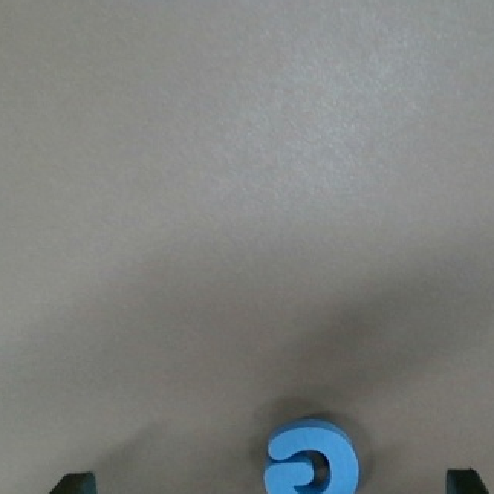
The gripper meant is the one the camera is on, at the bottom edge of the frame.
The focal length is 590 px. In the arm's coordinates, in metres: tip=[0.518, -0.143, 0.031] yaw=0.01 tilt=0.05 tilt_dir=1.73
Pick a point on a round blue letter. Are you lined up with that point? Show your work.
Round blue letter: pixel (312, 467)
Where the gripper would land: (278, 441)
Offset right in the picture ≈ 0.011 m
Offset up in the picture ≈ -0.010 m
Picture right, in the arm's axes = (cos(yaw), sin(yaw)) = (cos(0.01), sin(0.01)) = (1.000, 0.010)
Picture up, in the arm's axes = (-sin(yaw), cos(yaw)) = (-0.010, 1.000)
Move = offset right × picture right + offset up × picture up = 0.011 × (1.000, 0.010) + (-0.010) × (-0.010, 1.000) = (0.011, -0.010) m
Goal = tip + move = (0.518, -0.143) + (0.011, -0.010) = (0.529, -0.153) m
Distance to move = √(0.011² + (-0.010)²) = 0.015 m
Lined up (within 0.02 m)? 0.015 < 0.02, so yes
